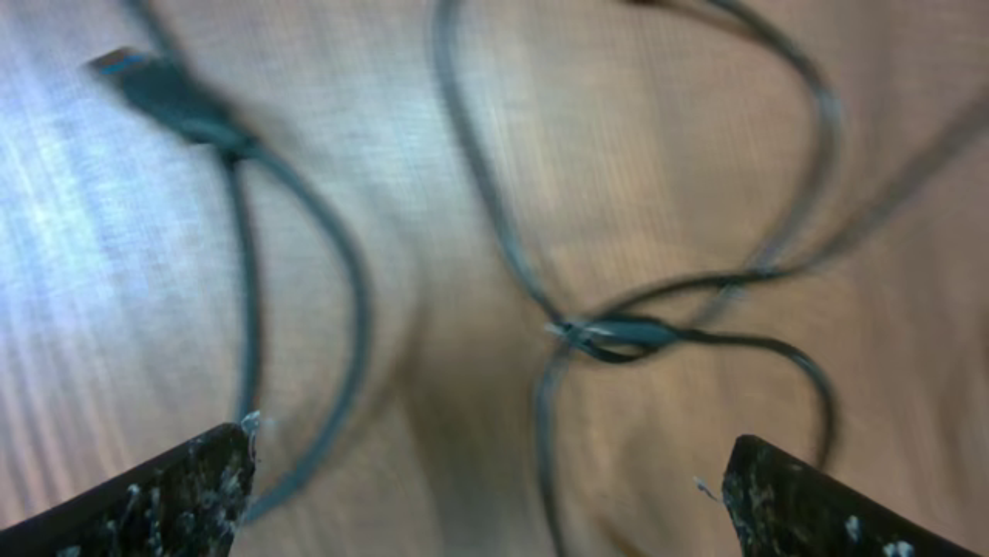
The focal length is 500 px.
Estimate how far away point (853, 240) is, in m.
0.16
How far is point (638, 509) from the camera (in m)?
0.16
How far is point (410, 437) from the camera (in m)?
0.15
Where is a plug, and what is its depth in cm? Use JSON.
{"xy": [176, 101], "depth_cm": 13.6}
